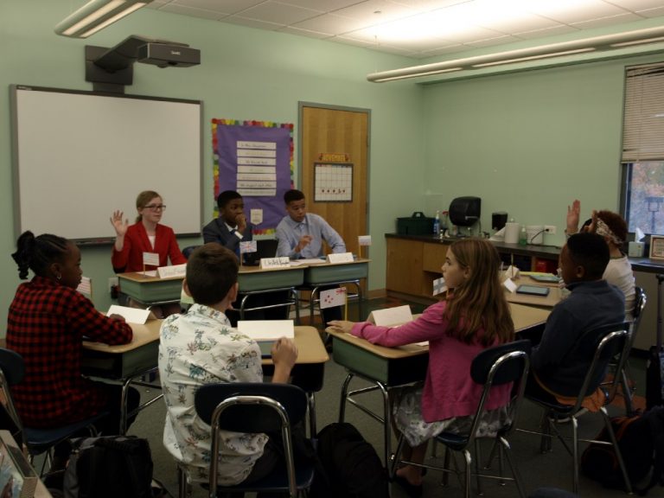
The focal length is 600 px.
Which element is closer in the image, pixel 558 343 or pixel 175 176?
pixel 558 343

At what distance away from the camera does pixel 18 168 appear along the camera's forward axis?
4531 mm

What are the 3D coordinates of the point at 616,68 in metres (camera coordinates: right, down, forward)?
(2.60, -1.65, 5.43)

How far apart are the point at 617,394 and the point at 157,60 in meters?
3.95

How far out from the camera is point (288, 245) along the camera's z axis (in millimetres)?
5090

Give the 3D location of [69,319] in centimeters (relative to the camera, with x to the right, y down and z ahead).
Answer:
(-101, 27, 229)

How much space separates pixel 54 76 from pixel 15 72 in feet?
0.91

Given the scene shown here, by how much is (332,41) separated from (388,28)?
853 mm

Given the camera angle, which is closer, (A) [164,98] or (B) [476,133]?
(A) [164,98]

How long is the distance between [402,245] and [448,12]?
9.08ft

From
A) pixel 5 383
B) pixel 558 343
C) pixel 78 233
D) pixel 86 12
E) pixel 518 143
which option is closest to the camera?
pixel 5 383

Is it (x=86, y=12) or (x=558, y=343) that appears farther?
(x=86, y=12)

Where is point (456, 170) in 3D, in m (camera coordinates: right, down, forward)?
(1.46, -0.92, 6.99)

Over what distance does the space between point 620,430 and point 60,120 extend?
4390mm

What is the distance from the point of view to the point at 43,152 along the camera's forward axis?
4.62 m

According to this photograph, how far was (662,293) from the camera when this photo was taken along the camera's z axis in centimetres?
470

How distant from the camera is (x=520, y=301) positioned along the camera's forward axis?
3.67m

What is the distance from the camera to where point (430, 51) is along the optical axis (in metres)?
6.68

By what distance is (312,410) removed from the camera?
246 centimetres

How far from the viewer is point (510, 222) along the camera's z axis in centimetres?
632

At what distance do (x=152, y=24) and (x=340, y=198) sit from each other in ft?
8.56

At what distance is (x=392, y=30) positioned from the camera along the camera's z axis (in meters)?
5.73

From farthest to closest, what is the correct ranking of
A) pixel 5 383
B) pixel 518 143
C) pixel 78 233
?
pixel 518 143 > pixel 78 233 > pixel 5 383
